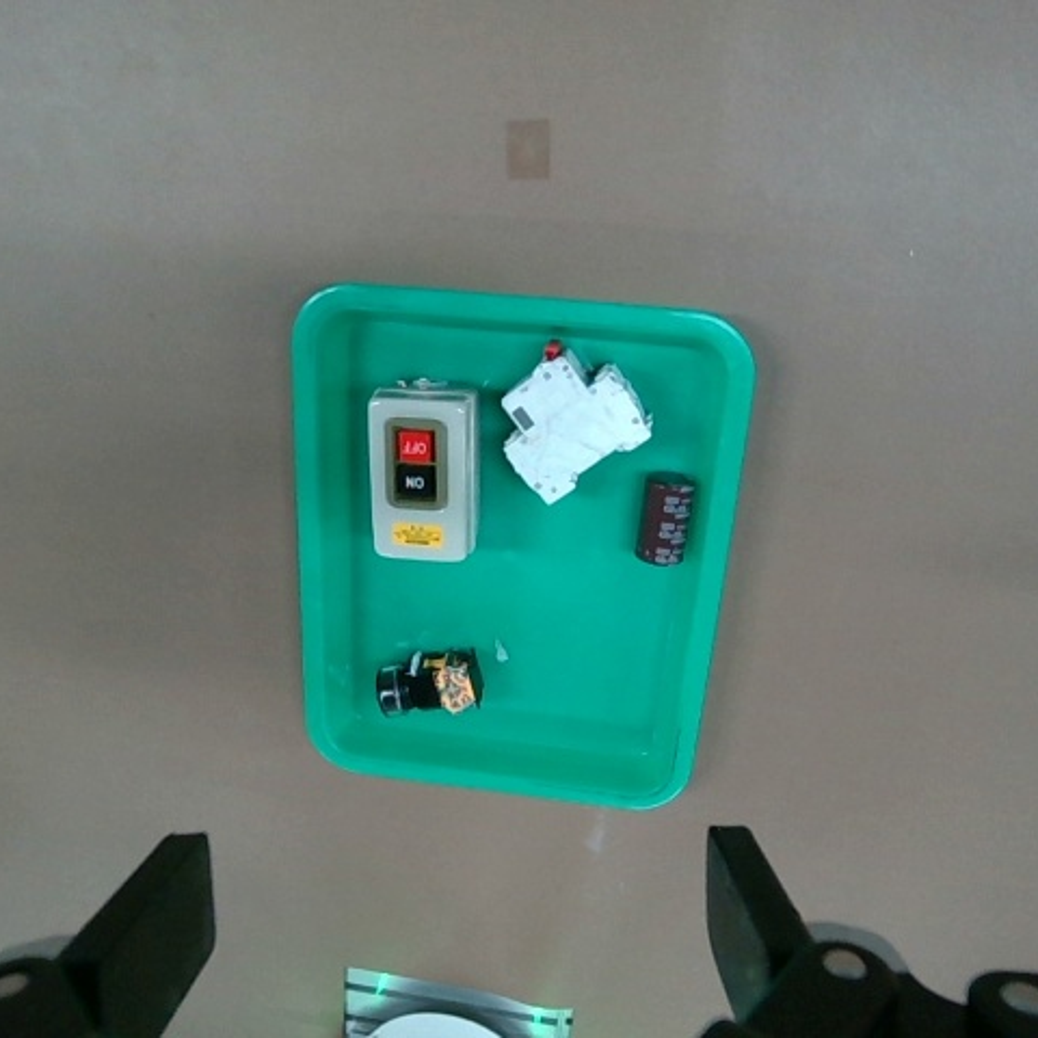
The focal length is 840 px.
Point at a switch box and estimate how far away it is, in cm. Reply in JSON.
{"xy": [420, 422], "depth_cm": 46.5}
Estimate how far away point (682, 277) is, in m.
0.47
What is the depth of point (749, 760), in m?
0.58
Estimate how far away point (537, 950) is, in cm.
66.8
